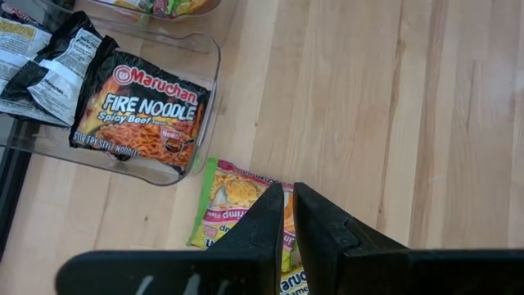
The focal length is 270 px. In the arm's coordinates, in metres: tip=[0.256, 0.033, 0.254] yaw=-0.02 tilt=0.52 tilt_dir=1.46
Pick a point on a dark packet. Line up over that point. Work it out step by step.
Dark packet: at (141, 111)
Where the gripper would land: (263, 196)
Gap right in the picture: about -0.146 m
Gap up in the picture: about 0.097 m
Picture right, in the arm's axes = (cos(yaw), sin(yaw)) = (cos(-0.02), sin(-0.02)) = (1.000, -0.020)
Picture up, in the arm's axes = (-sin(yaw), cos(yaw)) = (0.020, 1.000)
Move = gap right * picture right + gap up * picture up = -0.146 * (1.000, -0.020) + 0.097 * (0.020, 1.000) = (-0.144, 0.100) m
Goal = tip + move = (0.256, 0.033) + (-0.144, 0.100) = (0.112, 0.133) m
Length of the move = sqrt((-0.144)^2 + 0.100^2) = 0.175 m
Lined up before the move (within 0.02 m)? 0.175 >= 0.02, so no
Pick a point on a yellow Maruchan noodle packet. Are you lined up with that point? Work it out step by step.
Yellow Maruchan noodle packet: at (233, 188)
Where the gripper would land: (263, 196)
Gap right in the picture: about -0.038 m
Gap up in the picture: about 0.010 m
Picture right, in the arm's axes = (cos(yaw), sin(yaw)) = (cos(-0.02), sin(-0.02)) = (1.000, -0.020)
Picture up, in the arm's axes = (-sin(yaw), cos(yaw)) = (0.020, 1.000)
Move = gap right * picture right + gap up * picture up = -0.038 * (1.000, -0.020) + 0.010 * (0.020, 1.000) = (-0.038, 0.011) m
Goal = tip + move = (0.256, 0.033) + (-0.038, 0.011) = (0.218, 0.044) m
Length of the move = sqrt((-0.038)^2 + 0.011^2) = 0.040 m
Lined up (within 0.02 m)? 0.040 >= 0.02, so no
